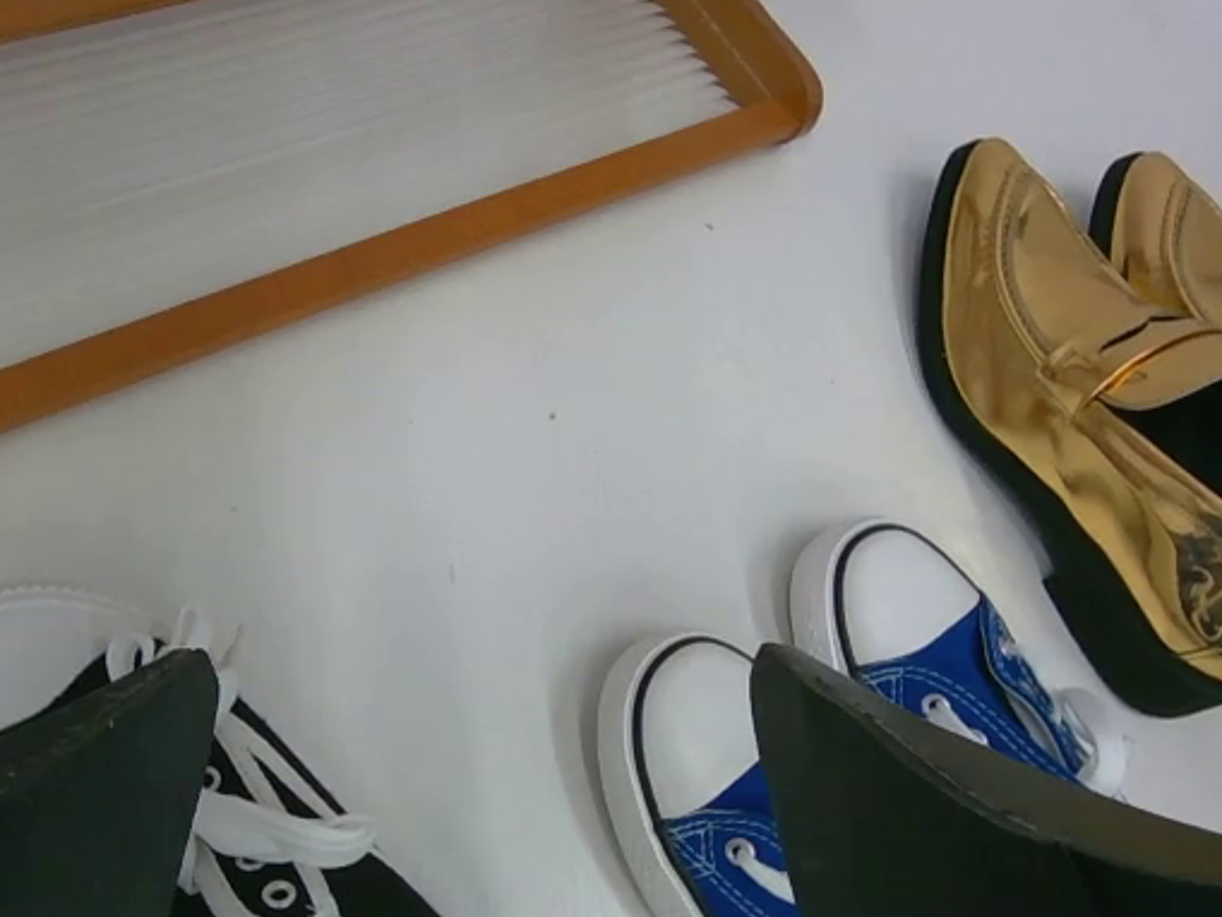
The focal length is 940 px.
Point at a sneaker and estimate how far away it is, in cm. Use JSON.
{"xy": [884, 608], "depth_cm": 35.5}
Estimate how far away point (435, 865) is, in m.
0.323
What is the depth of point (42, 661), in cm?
31.7
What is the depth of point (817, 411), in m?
0.433
